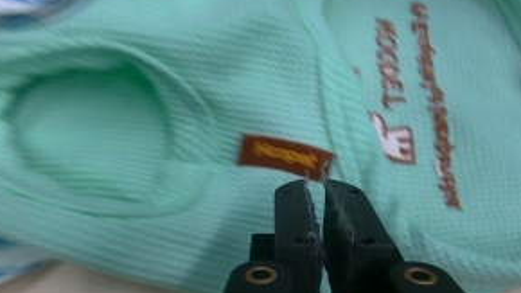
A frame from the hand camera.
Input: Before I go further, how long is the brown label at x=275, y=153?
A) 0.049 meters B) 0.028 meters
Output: B
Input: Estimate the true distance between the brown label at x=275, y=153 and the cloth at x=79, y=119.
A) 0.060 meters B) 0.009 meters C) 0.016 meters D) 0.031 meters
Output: A
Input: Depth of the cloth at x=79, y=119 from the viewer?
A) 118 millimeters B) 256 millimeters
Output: A
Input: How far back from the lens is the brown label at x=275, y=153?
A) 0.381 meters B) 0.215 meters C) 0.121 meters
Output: C
